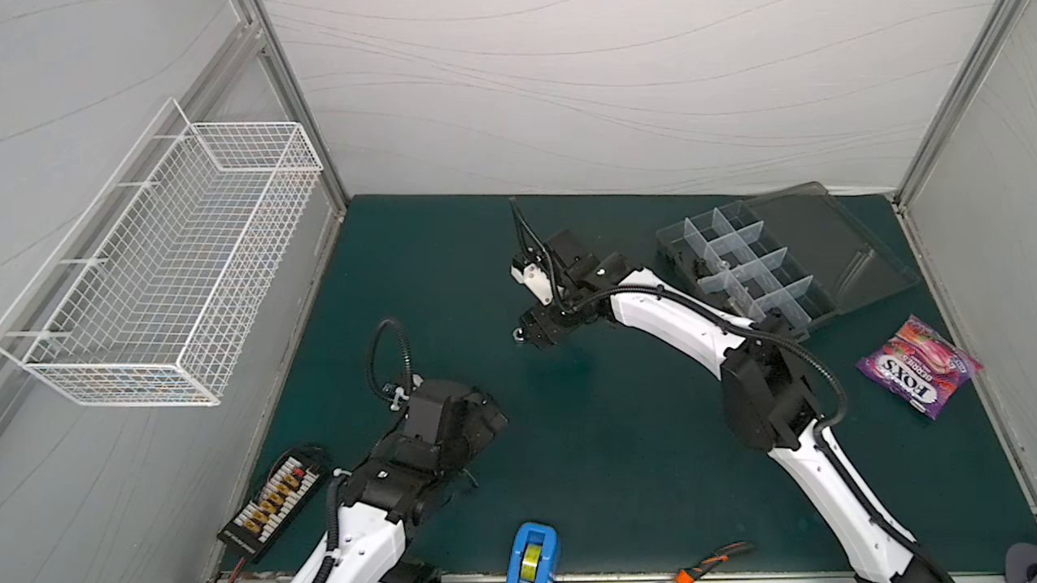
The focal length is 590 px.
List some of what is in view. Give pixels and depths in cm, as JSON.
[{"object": "pink Fox's candy bag", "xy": [922, 367], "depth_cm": 96.6}, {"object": "clear compartment organizer box", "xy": [799, 256], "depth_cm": 109.9}, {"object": "screwdriver bit set case", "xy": [294, 472], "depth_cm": 86.5}]
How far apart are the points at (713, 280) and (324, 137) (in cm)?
79.4
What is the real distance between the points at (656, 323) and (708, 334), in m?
0.07
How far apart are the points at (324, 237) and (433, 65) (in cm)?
44.7
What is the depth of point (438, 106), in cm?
109.7
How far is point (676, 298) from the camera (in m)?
0.70
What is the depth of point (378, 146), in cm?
116.1
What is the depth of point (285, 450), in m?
0.88
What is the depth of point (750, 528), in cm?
83.4
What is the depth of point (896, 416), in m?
0.93
